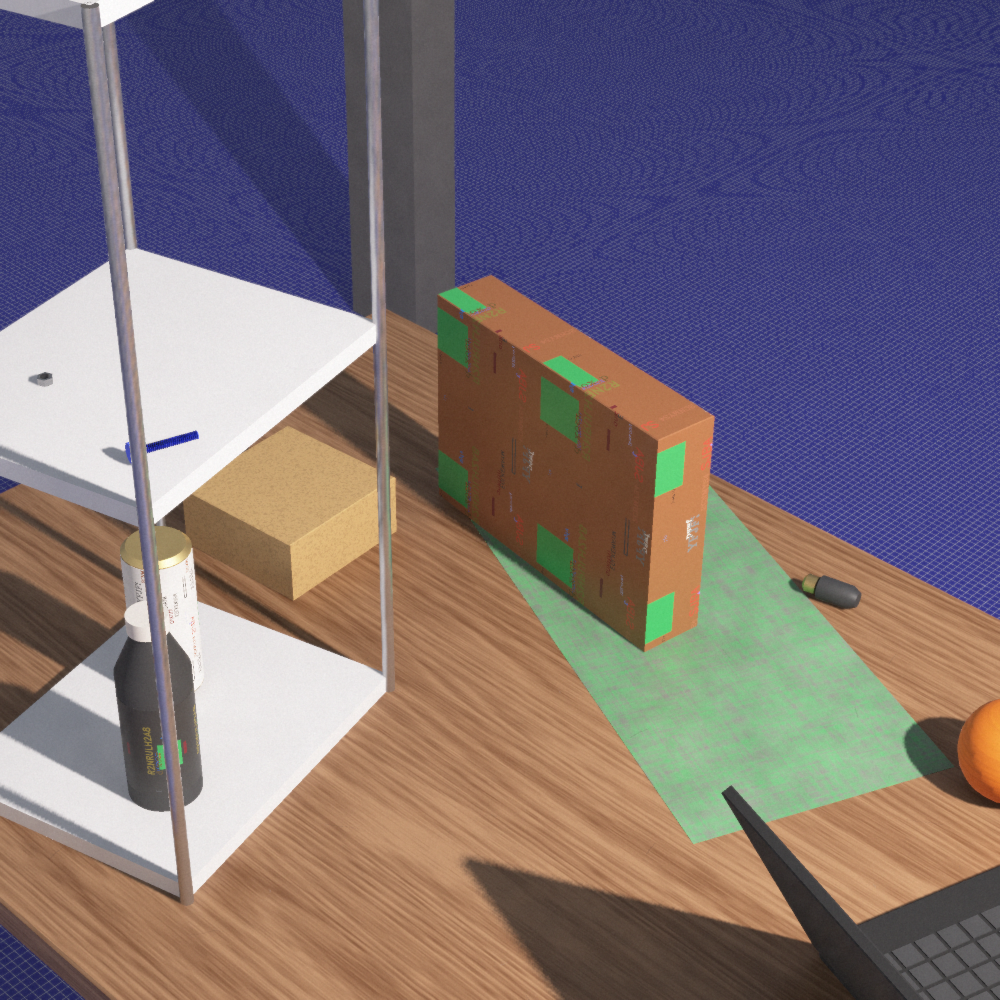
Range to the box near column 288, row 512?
Approximately 1.71m.
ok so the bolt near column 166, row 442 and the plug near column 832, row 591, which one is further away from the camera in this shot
The plug.
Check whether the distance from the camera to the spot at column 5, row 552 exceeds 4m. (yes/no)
No.
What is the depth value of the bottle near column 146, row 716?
Approximately 1.42m.
